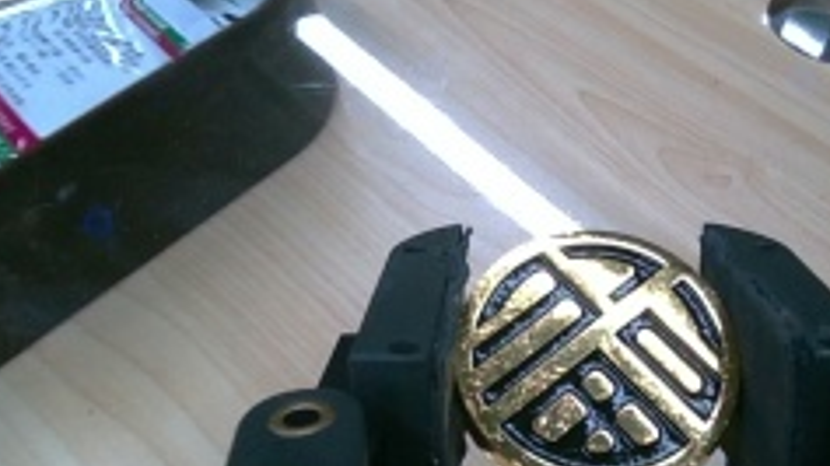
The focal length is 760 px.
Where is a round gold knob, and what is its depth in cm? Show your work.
Location: (593, 359)
Endpoints: (466, 408), (728, 329)
Span in pixels = √((728 - 466)² + (408 - 329)²) = 274 px
True span ≈ 3.1 cm
Distance from the camera = focal length · true span / span in pixels = 760 · 3.1 / 274 = 8.6 cm
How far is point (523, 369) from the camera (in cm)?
8.7
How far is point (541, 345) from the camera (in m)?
0.09
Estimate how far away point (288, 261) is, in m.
0.25
